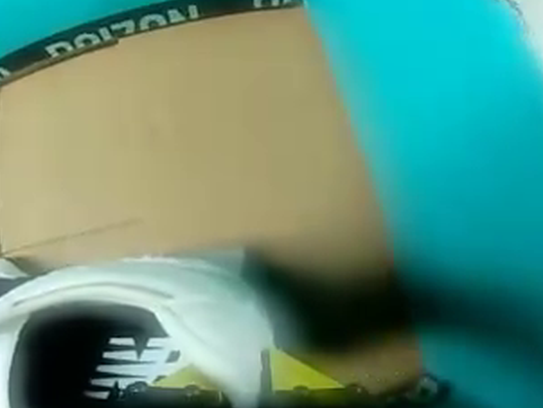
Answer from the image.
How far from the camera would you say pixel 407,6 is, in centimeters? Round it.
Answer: 13 centimeters, roughly.
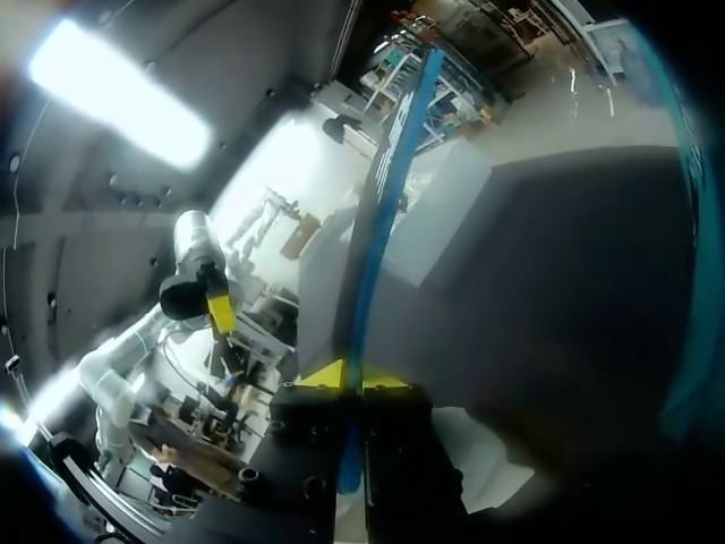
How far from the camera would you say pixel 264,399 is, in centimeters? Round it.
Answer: 281 centimeters, roughly.
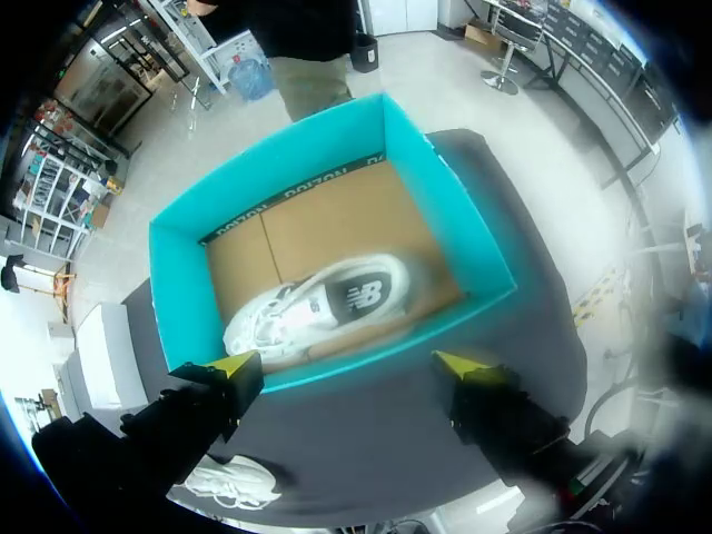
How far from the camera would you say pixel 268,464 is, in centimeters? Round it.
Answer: 32 centimeters, roughly.
